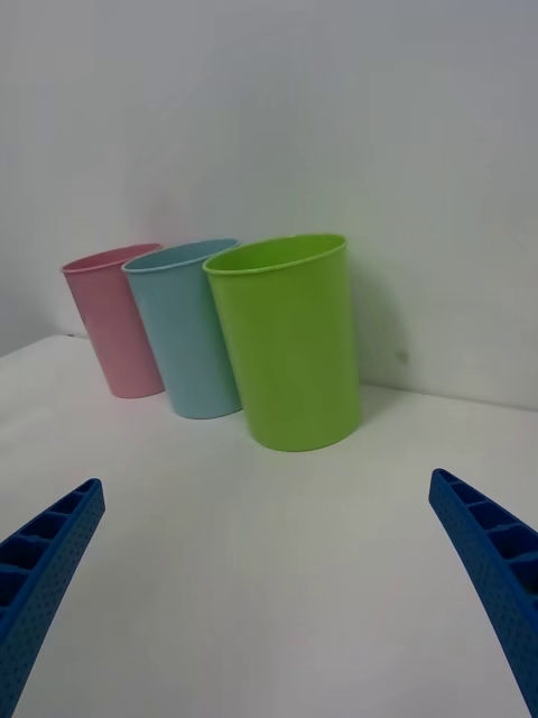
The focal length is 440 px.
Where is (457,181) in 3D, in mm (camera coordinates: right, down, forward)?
(201, -188, 454)

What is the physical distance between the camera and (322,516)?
42.4 cm

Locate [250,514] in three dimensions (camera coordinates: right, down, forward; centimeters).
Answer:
(-1.4, 15.3, 44.3)

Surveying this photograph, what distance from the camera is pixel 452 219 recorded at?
0.47 meters

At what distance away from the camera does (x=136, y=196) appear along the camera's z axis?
750 millimetres

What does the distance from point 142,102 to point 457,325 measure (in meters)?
0.55

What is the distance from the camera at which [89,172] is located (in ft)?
2.61

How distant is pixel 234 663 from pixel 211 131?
606mm

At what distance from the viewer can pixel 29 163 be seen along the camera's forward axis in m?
0.90

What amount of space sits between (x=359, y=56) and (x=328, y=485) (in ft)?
1.47

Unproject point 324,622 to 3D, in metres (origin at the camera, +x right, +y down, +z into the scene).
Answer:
(0.045, 0.194, 0.326)

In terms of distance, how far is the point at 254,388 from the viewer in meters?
0.51

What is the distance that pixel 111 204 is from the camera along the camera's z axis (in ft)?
2.62

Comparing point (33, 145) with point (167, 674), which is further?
point (33, 145)

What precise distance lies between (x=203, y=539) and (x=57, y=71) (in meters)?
0.78

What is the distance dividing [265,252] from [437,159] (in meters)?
0.23

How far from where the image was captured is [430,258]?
19.90 inches

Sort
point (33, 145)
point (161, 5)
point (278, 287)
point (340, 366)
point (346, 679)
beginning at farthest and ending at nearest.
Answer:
point (33, 145) > point (161, 5) > point (340, 366) > point (278, 287) > point (346, 679)

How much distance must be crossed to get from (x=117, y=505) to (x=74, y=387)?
402 mm

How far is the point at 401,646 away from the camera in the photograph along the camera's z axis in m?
0.30

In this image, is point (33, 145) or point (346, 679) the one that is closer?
point (346, 679)

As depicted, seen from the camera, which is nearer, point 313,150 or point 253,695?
point 253,695

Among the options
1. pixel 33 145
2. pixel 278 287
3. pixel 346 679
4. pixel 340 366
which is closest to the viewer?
pixel 346 679
